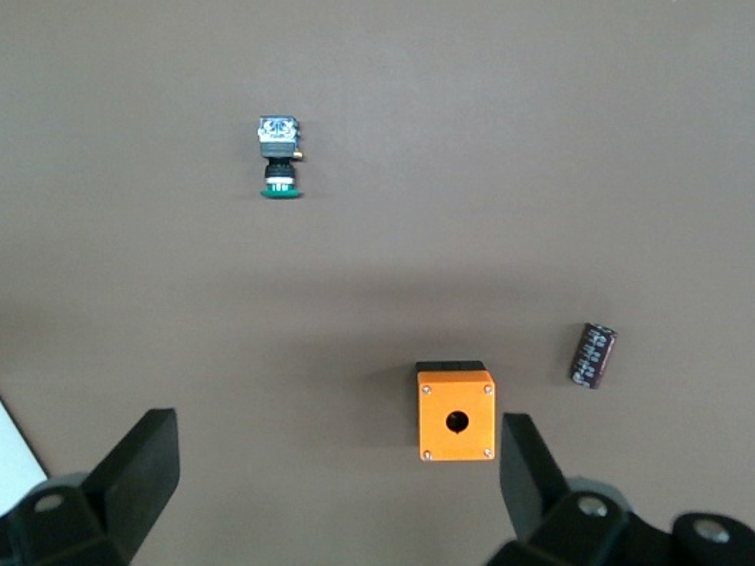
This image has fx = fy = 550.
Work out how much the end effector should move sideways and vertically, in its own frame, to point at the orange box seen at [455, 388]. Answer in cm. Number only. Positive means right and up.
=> 8.5, -13.7
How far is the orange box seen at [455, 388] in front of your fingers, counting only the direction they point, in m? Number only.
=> 0.348
